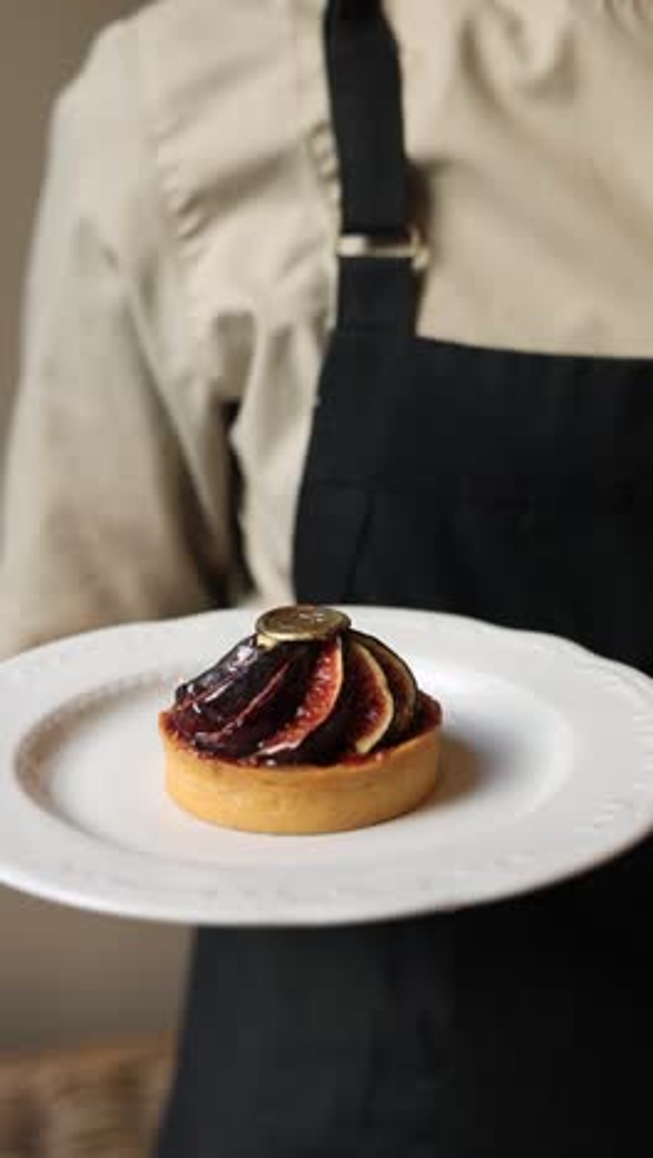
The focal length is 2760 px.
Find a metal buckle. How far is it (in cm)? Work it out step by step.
Position in the image: (384, 246)
Opposite edges: (337, 243), (426, 251)
Apparent size = sqrt((426 - 337)**2 + (251 - 243)**2) = 89 px
True size ~ 3.4 cm
Distance = focal length * true size / apparent size = 2760 * 3.4 / 89 = 105.4 cm
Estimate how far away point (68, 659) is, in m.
0.96
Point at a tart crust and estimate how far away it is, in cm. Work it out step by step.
Position in the image: (305, 785)
Opposite edges: (169, 793), (436, 778)
Apparent size = sqrt((436 - 169)**2 + (793 - 778)**2) = 267 px
True size ~ 8.6 cm
Distance = focal length * true size / apparent size = 2760 * 8.6 / 267 = 88.9 cm
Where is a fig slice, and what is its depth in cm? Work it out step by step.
Position in the image: (310, 703)
Opposite edges: (275, 755), (340, 639)
Apparent size = sqrt((340 - 275)**2 + (755 - 639)**2) = 133 px
True size ~ 4.3 cm
Distance = focal length * true size / apparent size = 2760 * 4.3 / 133 = 89.2 cm
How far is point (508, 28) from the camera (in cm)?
105.5
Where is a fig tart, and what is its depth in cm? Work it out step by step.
Position in the image: (303, 731)
Opposite edges: (164, 743), (441, 716)
Apparent size = sqrt((441 - 164)**2 + (743 - 716)**2) = 278 px
True size ~ 9.1 cm
Distance = focal length * true size / apparent size = 2760 * 9.1 / 278 = 90.3 cm
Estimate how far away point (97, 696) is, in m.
0.95
